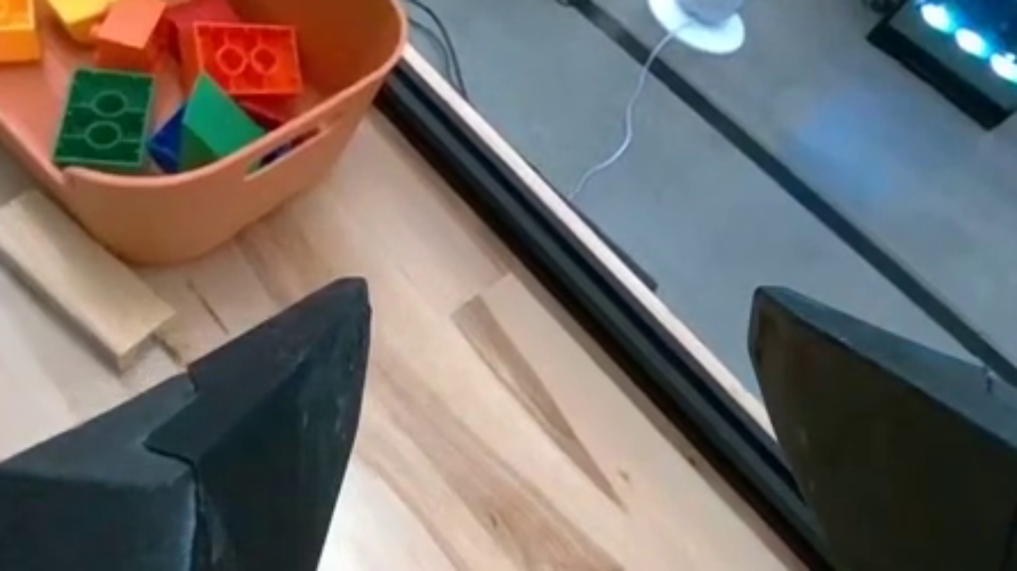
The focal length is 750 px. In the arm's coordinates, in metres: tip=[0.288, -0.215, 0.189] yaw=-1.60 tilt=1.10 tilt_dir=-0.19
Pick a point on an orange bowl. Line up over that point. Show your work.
Orange bowl: at (99, 23)
Where the gripper would land: below the picture
Offset right in the picture ~ -0.147 m
Offset up in the picture ~ 0.210 m
Picture right, in the arm's axes = (cos(yaw), sin(yaw)) = (cos(-1.60), sin(-1.60)) = (-0.029, -1.000)
Picture up, in the arm's axes = (-sin(yaw), cos(yaw)) = (1.000, -0.029)
Move = offset right * picture right + offset up * picture up = -0.147 * (-0.029, -1.000) + 0.210 * (1.000, -0.029) = (0.214, 0.141) m
Target = tip + move = (0.288, -0.215) + (0.214, 0.141) = (0.502, -0.074) m
Length of the move = sqrt(0.214**2 + 0.141**2) = 0.256 m
Lined up before moving (within 0.02 m)? 0.256 >= 0.02, so no
